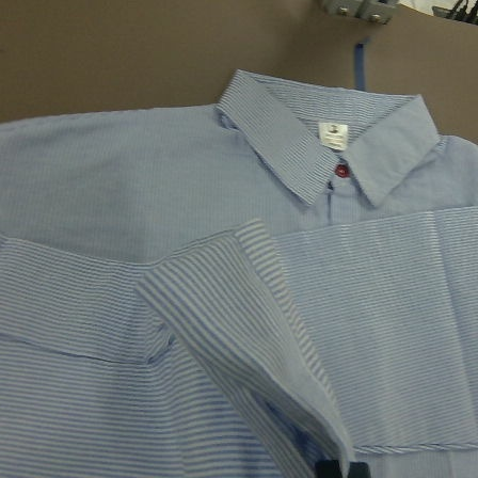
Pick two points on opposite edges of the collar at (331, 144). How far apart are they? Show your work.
Real size ≈ 15.6 cm
Edge pixels: (242, 132), (422, 158)
Apparent size = √((422 − 242)² + (158 − 132)²) = 182 px
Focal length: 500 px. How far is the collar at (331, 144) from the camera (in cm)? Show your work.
Distance from the camera = focal length × real size ÷ apparent size = 500 × 15.6 ÷ 182 = 42.9 cm
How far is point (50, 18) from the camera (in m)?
0.37
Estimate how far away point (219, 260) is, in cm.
19.6
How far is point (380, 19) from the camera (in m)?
0.46
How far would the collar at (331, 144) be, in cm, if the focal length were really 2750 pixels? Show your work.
Distance from the camera = focal length × real size ÷ apparent size = 2750 × 15.6 ÷ 182 = 235.7 cm
